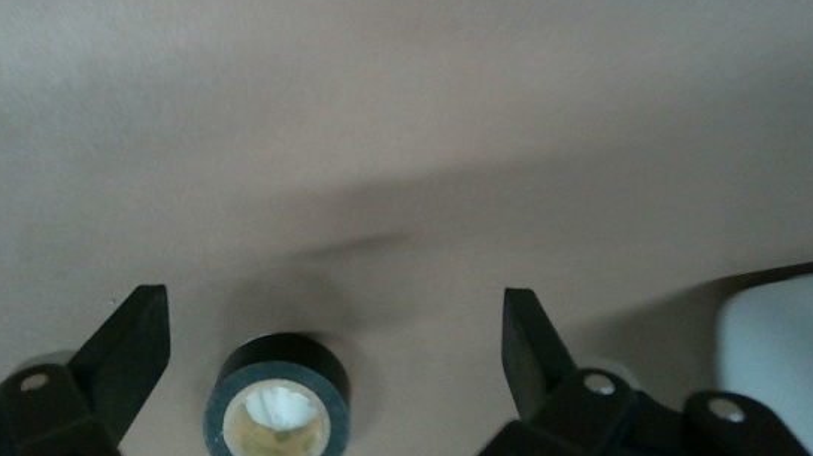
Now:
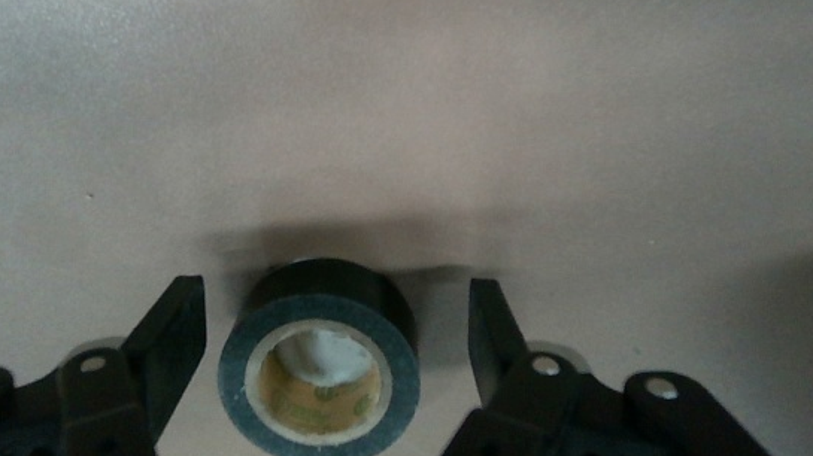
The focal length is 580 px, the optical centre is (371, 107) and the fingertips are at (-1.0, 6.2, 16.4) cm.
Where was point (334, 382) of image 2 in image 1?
[289, 427]
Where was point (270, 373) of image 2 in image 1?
[241, 421]
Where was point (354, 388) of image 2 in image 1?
[303, 431]
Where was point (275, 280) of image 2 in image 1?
[246, 350]
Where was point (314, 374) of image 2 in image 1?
[273, 421]
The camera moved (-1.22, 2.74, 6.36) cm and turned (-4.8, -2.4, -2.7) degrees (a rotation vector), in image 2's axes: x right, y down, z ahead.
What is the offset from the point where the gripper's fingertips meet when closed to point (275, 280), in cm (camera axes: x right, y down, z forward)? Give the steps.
In image 1: (246, 350)
Lens distortion: too large to triangulate
Depth ~ 14.5 cm
Right of the camera = (x - centre x) * depth / focal length = (275 - 371) * 14.5 / 580 = -2.4 cm
Down from the camera = (y - centre y) * depth / focal length = (280 - 107) * 14.5 / 580 = 4.3 cm
Offset = (right, down, depth) - fingertips = (-2.4, 4.3, 14.5) - (-1.0, 6.2, 16.4) = (-1.4, -1.9, -1.9) cm
Is that point where the fingertips would close? no
